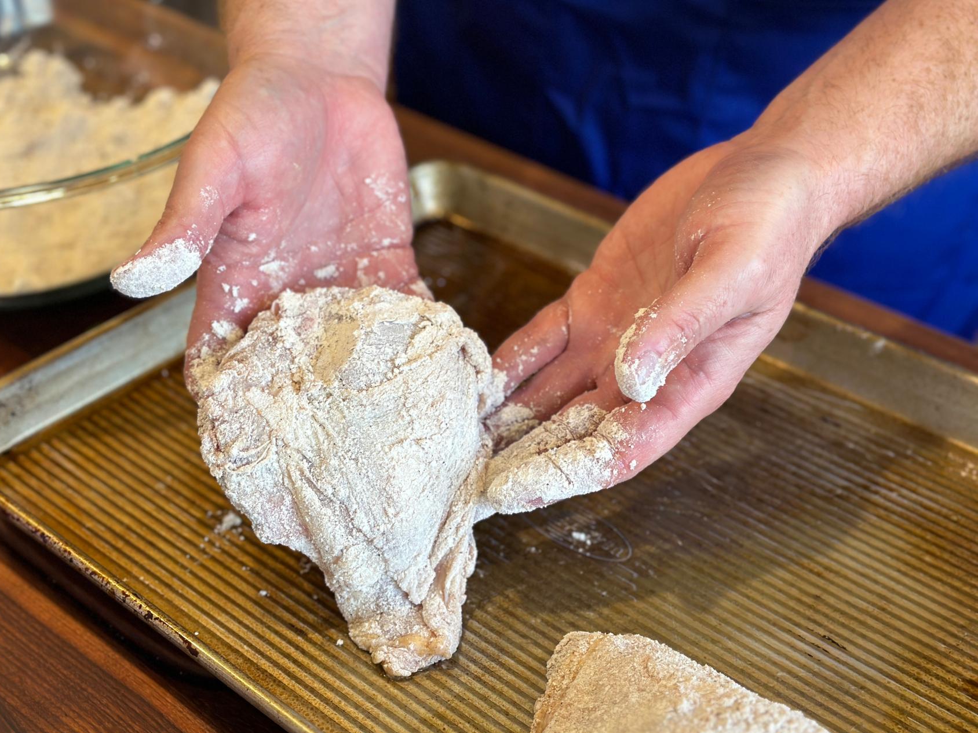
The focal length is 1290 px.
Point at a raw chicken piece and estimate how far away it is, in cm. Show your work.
Location: (360, 454)
Endpoints: (301, 294), (433, 659)
Size in pixels = sqrt((433 - 301)**2 + (659 - 294)**2) = 388 px
True size ~ 14.0 cm
Distance = focal length * true size / size in pixels = 1290 * 14.0 / 388 = 46.5 cm
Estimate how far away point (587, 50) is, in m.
0.68
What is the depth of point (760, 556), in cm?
49.6
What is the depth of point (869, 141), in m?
0.49
